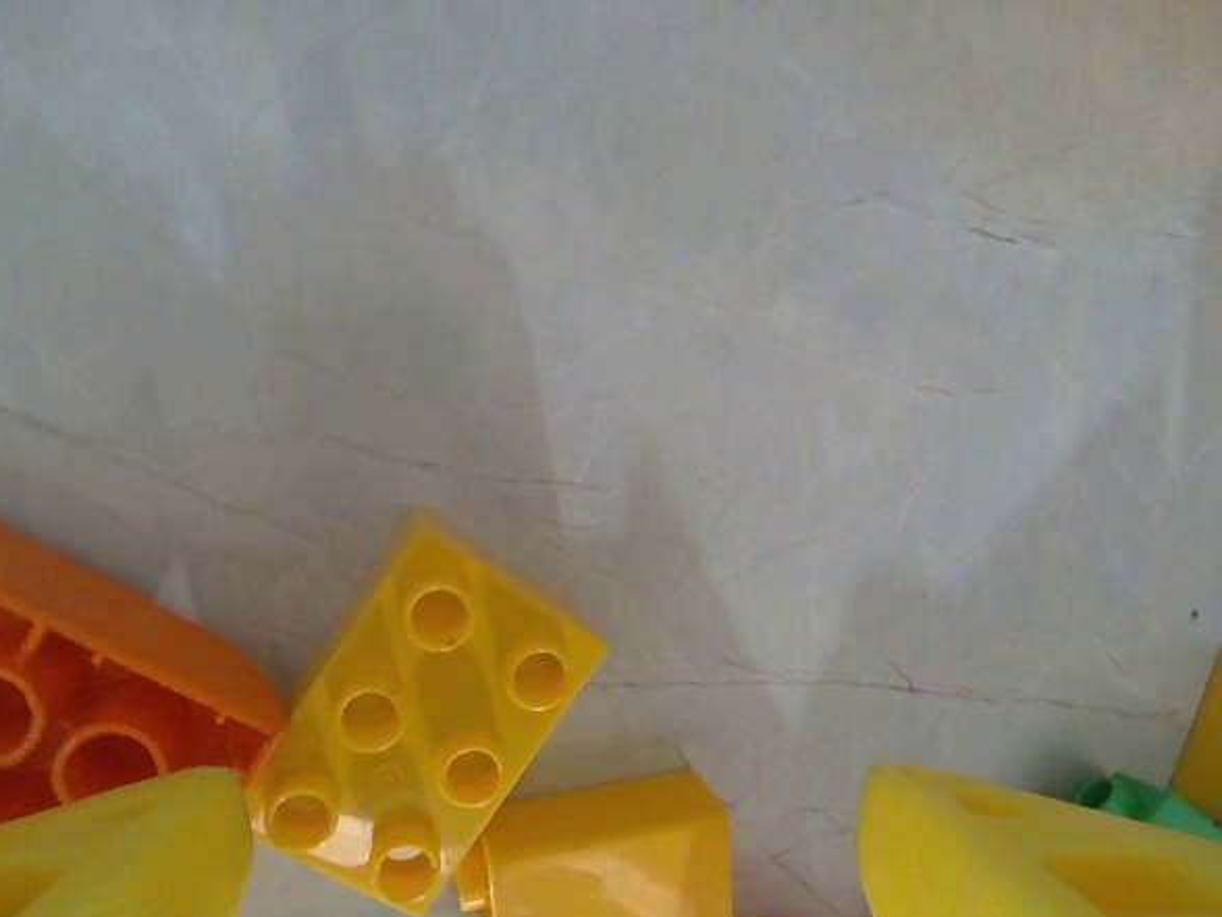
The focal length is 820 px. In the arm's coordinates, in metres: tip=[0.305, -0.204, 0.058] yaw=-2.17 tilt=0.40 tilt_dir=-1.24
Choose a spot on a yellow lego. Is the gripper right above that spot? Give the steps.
Yellow lego: pixel (429, 701)
Where the gripper would land: (514, 738)
Offset right in the picture ≈ -0.012 m
Offset up in the picture ≈ 0.007 m
Picture right, in the arm's axes = (cos(yaw), sin(yaw)) = (cos(-2.17), sin(-2.17)) = (-0.564, -0.826)
Picture up, in the arm's axes = (-sin(yaw), cos(yaw)) = (0.826, -0.564)
Move = offset right * picture right + offset up * picture up = -0.012 * (-0.564, -0.826) + 0.007 * (0.826, -0.564) = (0.013, 0.006) m
Goal = tip + move = (0.305, -0.204) + (0.013, 0.006) = (0.318, -0.198) m
Length of the move = sqrt(0.013^2 + 0.006^2) = 0.014 m
Lined up (within 0.02 m)? 0.014 < 0.02, so yes
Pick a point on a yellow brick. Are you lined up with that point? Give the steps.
Yellow brick: pixel (601, 884)
Where the gripper would land: (514, 738)
Offset right in the picture ≈ 0.014 m
Offset up in the picture ≈ -0.027 m
Picture right, in the arm's axes = (cos(yaw), sin(yaw)) = (cos(-2.17), sin(-2.17)) = (-0.564, -0.826)
Picture up, in the arm's axes = (-sin(yaw), cos(yaw)) = (0.826, -0.564)
Move = offset right * picture right + offset up * picture up = 0.014 * (-0.564, -0.826) + (-0.027) * (0.826, -0.564) = (-0.030, 0.004) m
Goal = tip + move = (0.305, -0.204) + (-0.030, 0.004) = (0.275, -0.200) m
Length of the move = sqrt((-0.030)^2 + 0.004^2) = 0.030 m
Lined up (within 0.02 m)? 0.030 >= 0.02, so no
